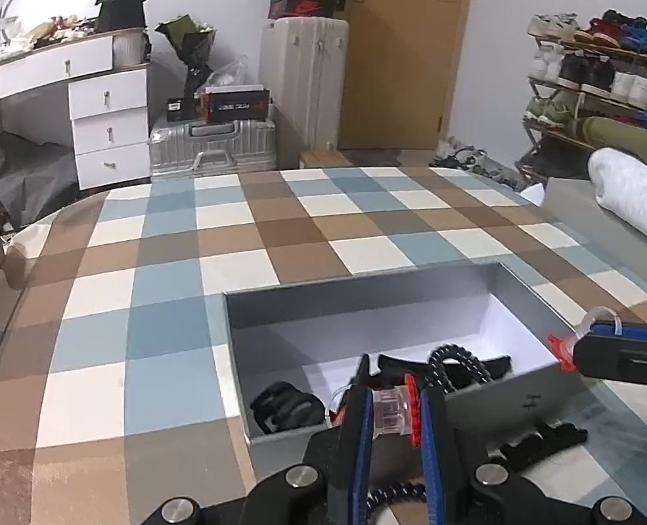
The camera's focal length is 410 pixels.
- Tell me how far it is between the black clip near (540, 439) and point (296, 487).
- 176mm
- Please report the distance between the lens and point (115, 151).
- 1480mm
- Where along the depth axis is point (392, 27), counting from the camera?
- 1987mm
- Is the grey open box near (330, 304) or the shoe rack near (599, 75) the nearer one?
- The grey open box
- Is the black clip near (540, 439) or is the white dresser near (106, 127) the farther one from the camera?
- The white dresser
